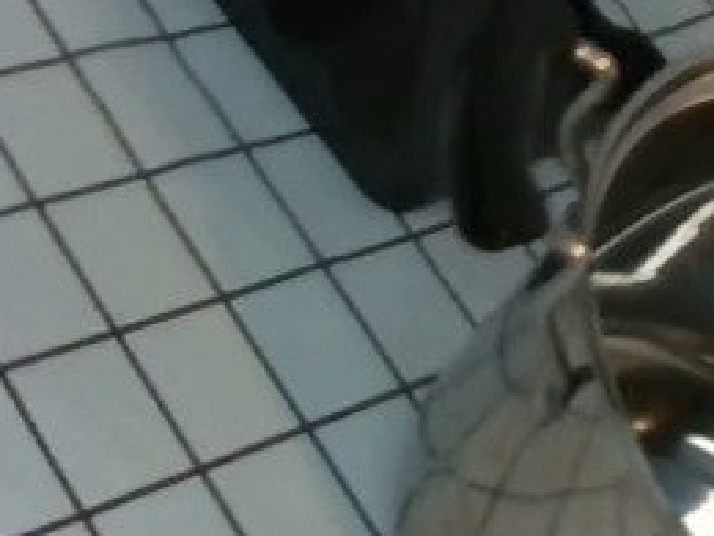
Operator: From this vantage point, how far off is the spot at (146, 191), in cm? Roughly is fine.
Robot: 49cm.
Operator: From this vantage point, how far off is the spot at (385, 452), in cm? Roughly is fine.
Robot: 47cm.
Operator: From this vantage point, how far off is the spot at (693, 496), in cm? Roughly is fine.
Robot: 50cm.
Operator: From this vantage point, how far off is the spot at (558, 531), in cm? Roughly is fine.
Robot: 38cm.
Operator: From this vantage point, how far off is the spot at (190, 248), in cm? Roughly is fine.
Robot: 48cm.
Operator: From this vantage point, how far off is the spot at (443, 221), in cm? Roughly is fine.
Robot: 53cm.
